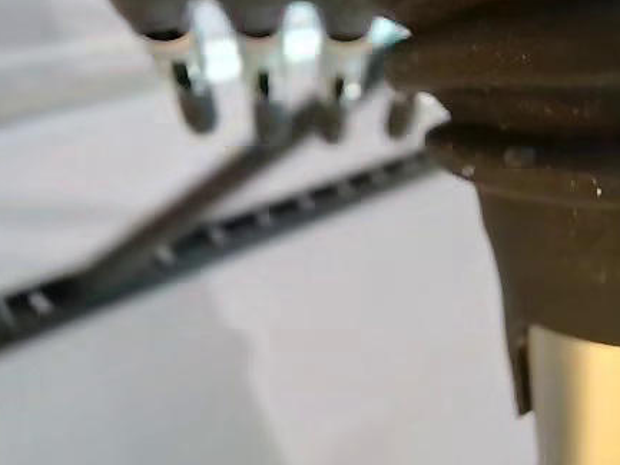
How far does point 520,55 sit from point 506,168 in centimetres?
1.4

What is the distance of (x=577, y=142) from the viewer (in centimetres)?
5.4

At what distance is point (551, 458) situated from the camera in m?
0.087

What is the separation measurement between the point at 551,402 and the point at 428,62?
0.209ft

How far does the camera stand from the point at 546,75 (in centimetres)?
4.8

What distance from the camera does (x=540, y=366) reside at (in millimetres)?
80

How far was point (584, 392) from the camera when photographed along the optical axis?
0.246ft

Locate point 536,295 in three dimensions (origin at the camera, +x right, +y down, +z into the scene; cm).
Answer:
(3.6, 1.0, 7.2)

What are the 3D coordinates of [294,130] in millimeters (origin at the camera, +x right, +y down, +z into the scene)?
(-8, -56, 241)

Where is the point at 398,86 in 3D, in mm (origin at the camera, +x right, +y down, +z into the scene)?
(14, -22, 68)

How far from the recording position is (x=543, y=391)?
0.082 meters

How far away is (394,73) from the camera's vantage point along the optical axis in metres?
0.067

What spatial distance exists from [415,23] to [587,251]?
1.56 inches

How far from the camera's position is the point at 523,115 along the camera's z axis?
0.056 meters

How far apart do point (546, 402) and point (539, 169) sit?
1.98 inches

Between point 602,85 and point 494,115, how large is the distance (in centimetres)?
1.3

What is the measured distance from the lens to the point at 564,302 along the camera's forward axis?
6.9cm
